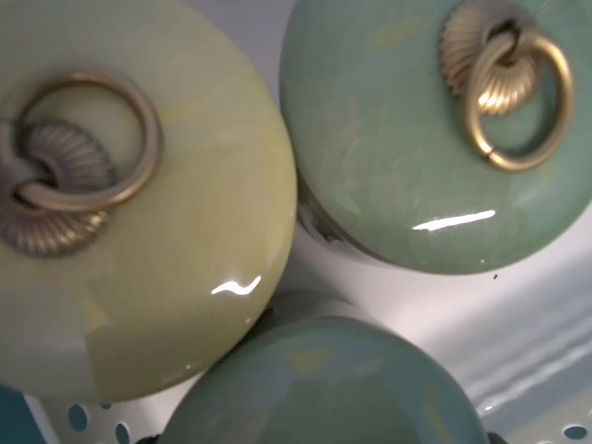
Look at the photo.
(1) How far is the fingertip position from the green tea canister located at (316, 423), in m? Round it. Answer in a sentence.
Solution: Measured at the fingertips, my distance to the green tea canister located at (316, 423) is 0.03 m.
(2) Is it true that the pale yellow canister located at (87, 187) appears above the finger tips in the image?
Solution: Yes.
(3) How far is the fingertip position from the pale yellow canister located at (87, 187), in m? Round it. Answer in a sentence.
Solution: Measured at the fingertips, my distance to the pale yellow canister located at (87, 187) is 0.08 m.
